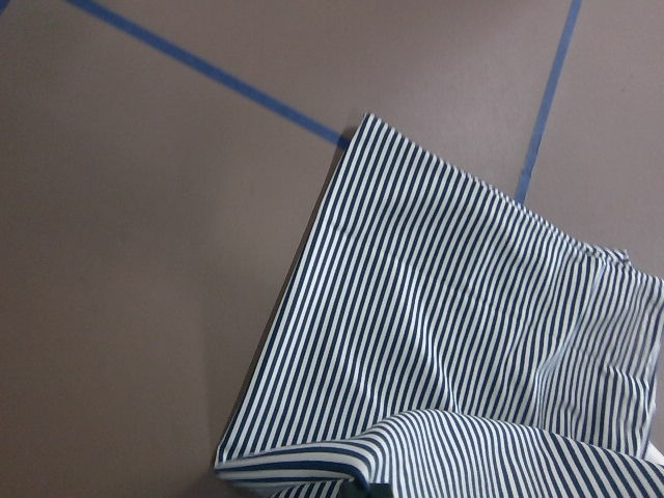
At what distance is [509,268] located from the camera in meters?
0.369

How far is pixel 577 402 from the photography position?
1.192 feet

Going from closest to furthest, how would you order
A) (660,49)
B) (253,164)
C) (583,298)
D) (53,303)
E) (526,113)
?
(53,303), (253,164), (583,298), (526,113), (660,49)

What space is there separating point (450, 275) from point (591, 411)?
14.8 centimetres

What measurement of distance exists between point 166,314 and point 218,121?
0.139m

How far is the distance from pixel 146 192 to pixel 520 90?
31.3cm

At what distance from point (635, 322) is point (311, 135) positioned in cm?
29.7

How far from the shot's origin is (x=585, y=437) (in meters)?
0.357

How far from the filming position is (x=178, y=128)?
333mm

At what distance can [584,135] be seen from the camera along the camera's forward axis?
0.420 meters

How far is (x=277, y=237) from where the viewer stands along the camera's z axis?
1.101 ft

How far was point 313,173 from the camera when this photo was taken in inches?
13.84

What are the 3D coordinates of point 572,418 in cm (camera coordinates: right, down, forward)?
(17.9, 12.5, 36.0)

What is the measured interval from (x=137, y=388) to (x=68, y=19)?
0.253 meters

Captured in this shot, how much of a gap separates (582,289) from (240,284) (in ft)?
0.869

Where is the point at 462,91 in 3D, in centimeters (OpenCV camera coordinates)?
(10.6, -13.1, 39.6)

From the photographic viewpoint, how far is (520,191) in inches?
15.37

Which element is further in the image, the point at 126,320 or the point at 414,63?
the point at 414,63

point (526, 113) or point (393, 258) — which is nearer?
point (393, 258)

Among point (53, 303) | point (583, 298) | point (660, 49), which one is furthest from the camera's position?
point (660, 49)

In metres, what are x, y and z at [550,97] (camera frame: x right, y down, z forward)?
(0.189, -0.135, 0.419)

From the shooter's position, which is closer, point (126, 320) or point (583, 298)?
point (126, 320)

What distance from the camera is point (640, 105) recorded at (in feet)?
1.456
